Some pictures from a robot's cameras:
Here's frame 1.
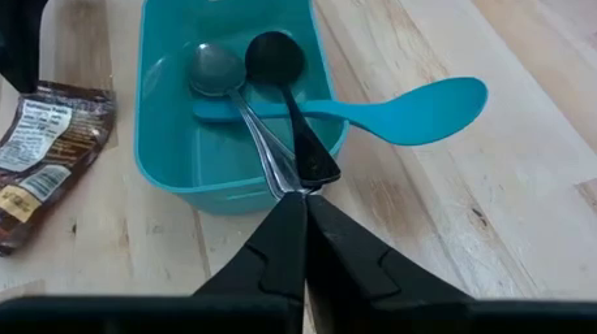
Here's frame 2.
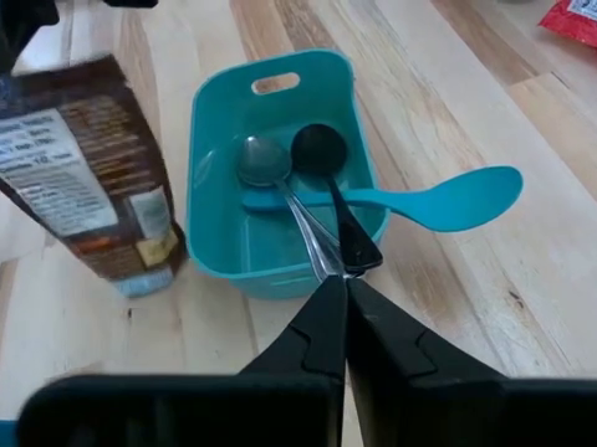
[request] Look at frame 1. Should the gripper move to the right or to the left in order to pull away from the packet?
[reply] right
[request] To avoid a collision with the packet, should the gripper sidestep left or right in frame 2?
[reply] right
